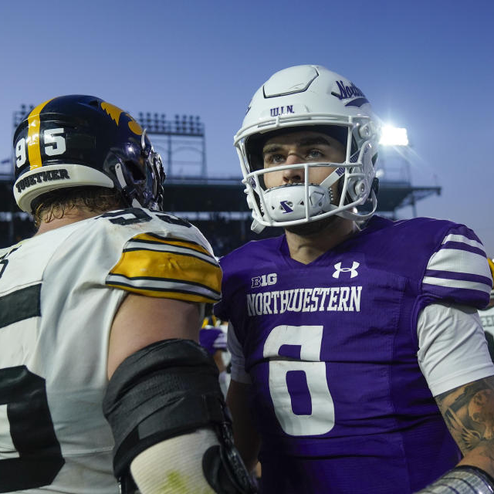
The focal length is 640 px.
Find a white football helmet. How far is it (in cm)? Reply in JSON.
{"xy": [307, 111], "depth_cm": 121.5}
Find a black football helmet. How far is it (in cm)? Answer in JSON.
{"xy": [84, 152], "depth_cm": 110.2}
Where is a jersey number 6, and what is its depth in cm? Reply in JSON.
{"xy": [301, 380], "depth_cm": 110.7}
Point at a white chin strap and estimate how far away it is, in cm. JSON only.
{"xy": [300, 200], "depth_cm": 117.3}
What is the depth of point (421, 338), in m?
1.05
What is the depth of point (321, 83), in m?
1.26
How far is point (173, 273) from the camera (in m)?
0.86
